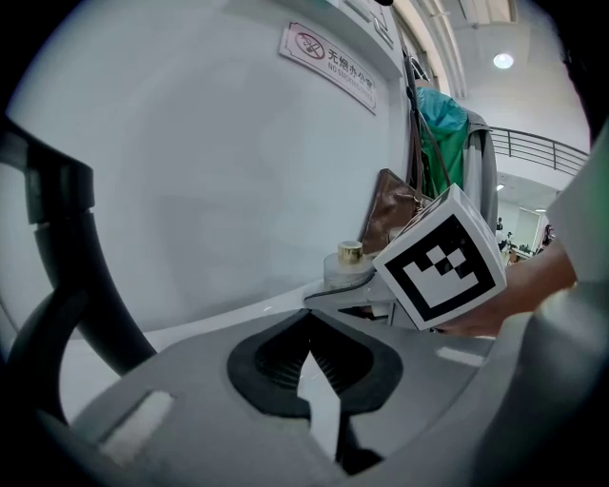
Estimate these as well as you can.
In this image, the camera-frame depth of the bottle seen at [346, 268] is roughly 16 cm.
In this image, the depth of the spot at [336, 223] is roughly 27 cm.
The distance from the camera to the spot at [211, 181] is 13 cm.
